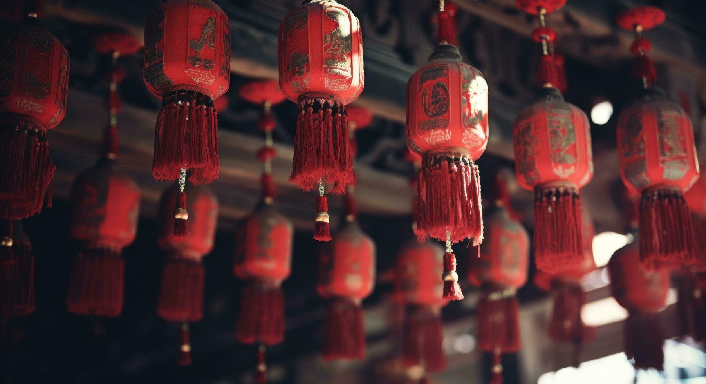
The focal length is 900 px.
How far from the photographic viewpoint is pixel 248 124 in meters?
4.61

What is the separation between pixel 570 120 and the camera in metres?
3.31

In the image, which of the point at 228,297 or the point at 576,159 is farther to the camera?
the point at 228,297

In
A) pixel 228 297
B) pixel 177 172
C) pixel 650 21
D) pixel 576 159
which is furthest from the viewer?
pixel 228 297

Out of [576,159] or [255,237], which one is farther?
[255,237]

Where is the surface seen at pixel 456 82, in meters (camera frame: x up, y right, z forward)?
(0.35, 0.33, 2.89)

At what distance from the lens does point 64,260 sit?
16.5 ft

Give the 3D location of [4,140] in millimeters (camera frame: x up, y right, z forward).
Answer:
(152, -1039, 2682)

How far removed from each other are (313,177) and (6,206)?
96cm

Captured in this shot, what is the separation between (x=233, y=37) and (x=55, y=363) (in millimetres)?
2322

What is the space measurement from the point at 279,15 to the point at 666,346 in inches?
99.9

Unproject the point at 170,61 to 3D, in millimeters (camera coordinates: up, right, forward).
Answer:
(386, -541, 2668)

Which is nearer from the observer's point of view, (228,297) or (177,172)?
(177,172)

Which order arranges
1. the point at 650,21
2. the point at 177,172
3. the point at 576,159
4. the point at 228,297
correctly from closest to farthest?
1. the point at 177,172
2. the point at 576,159
3. the point at 650,21
4. the point at 228,297

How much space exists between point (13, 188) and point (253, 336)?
1.59 m

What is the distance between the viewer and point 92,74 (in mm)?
4109

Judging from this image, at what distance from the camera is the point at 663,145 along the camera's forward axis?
3445 millimetres

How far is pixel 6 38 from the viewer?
9.13ft

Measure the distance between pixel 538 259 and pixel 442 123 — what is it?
0.68 meters

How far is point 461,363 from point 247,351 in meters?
1.93

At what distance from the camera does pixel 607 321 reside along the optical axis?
6562 millimetres

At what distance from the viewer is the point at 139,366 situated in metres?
5.14

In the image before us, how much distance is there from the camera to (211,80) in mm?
2717
